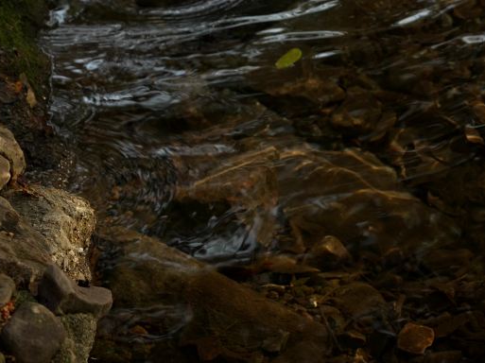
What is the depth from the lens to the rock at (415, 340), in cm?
434.0
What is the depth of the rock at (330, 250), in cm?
476.2
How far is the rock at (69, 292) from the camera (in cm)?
300.8
